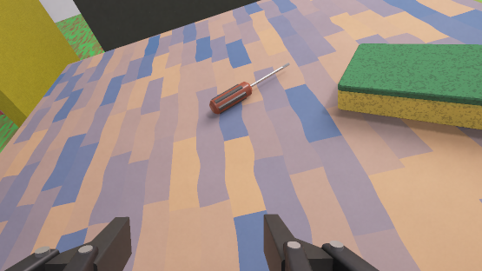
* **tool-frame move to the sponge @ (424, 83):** 17 cm right; 7 cm up; 9 cm forward.
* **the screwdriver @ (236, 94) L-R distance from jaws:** 3 cm right.
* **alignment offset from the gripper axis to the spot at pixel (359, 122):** 13 cm right; 4 cm up.
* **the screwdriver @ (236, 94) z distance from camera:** 29 cm.
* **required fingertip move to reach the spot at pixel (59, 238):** 13 cm left; 6 cm down; 10 cm forward.
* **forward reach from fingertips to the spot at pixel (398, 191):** 5 cm.
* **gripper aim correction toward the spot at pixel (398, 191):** 13 cm right; 0 cm up.
